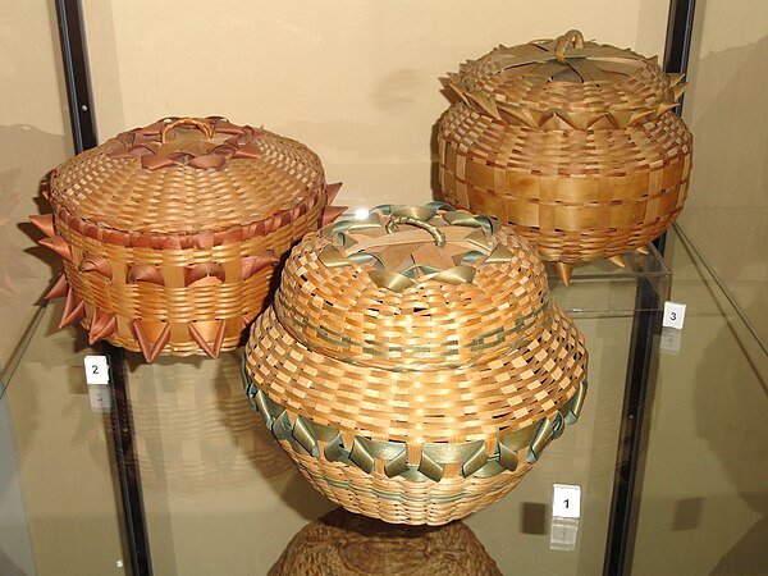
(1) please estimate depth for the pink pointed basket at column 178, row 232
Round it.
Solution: about 1.3 m
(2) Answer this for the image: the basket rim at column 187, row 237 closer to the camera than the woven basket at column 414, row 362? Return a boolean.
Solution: false
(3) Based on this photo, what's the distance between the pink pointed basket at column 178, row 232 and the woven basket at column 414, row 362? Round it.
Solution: about 0.3 m
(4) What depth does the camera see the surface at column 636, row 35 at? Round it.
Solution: about 1.6 m
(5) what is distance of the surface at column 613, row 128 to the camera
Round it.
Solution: about 1.4 m
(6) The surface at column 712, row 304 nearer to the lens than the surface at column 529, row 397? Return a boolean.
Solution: false
